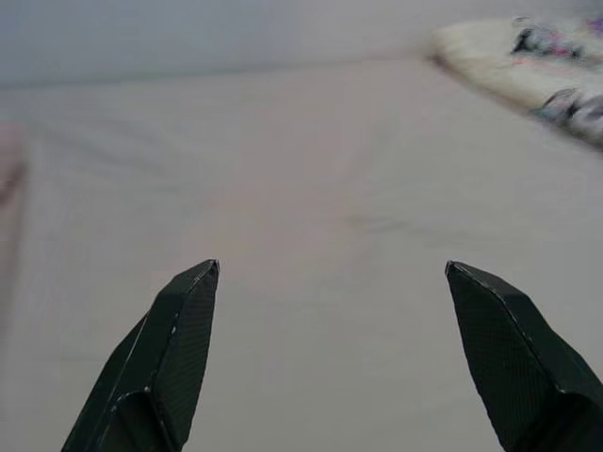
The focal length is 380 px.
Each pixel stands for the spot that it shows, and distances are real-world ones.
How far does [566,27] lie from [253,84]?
882 mm

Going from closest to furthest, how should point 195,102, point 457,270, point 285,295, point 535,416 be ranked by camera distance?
point 535,416, point 457,270, point 285,295, point 195,102

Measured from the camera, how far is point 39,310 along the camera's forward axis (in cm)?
35.0

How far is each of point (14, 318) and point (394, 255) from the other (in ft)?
1.236

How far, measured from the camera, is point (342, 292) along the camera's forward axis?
37.9cm

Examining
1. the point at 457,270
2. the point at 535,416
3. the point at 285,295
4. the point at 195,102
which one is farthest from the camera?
the point at 195,102

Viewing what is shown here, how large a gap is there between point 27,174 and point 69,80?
1.337 feet

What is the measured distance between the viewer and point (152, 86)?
2.699ft

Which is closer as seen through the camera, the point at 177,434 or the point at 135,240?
the point at 177,434

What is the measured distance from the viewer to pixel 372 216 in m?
0.481

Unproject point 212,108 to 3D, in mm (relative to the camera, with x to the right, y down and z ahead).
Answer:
(-176, -228, 767)

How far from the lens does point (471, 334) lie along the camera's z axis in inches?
3.77

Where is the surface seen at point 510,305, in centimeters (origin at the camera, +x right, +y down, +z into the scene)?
(4.6, 1.8, 8.2)

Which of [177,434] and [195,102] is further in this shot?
[195,102]

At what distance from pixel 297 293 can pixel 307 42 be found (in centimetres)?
72.4

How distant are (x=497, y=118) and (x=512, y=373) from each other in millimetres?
798

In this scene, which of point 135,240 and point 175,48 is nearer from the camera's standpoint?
point 135,240

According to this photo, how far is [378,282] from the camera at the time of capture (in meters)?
0.392

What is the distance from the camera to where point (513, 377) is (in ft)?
0.251

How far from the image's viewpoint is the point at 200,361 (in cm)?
9.0

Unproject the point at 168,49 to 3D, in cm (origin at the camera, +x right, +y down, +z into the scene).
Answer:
(-28.9, -37.9, 83.2)

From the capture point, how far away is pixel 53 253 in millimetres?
411
